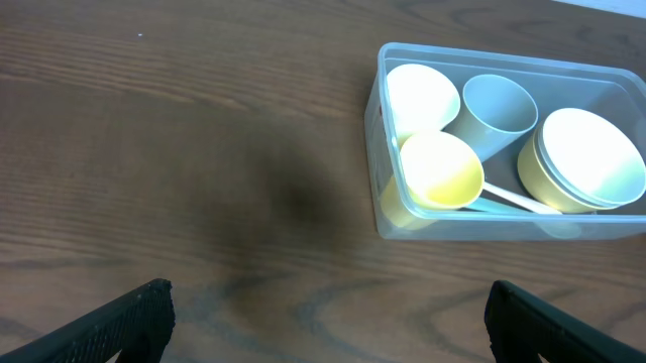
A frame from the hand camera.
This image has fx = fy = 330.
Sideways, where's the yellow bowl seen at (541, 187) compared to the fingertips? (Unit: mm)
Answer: Right: 231 mm
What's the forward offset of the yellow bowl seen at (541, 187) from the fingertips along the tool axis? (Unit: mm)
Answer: 252 mm
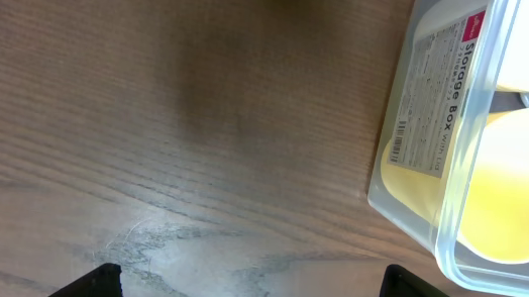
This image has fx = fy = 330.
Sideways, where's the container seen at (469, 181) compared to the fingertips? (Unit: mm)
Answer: Right: 94 mm
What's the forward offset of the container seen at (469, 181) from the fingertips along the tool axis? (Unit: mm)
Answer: 53 mm
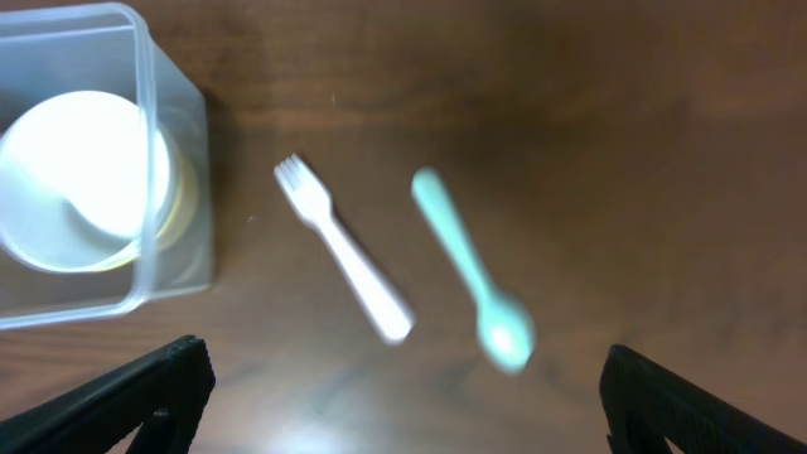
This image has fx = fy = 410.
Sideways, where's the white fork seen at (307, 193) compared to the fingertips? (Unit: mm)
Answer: Left: 74 mm
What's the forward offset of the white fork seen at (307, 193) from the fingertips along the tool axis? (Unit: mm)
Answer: 228 mm
